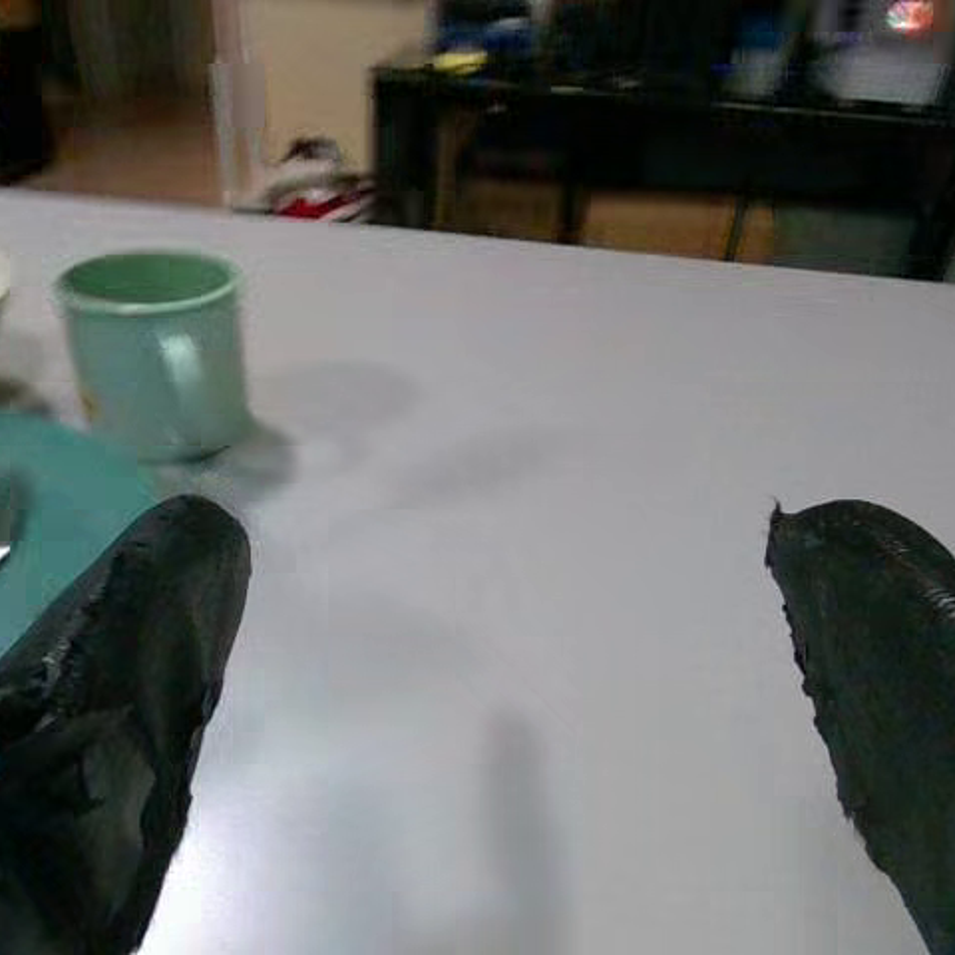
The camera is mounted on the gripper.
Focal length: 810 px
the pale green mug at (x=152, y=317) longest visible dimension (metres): 0.10
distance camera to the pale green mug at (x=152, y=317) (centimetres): 33
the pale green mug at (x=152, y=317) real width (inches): 3
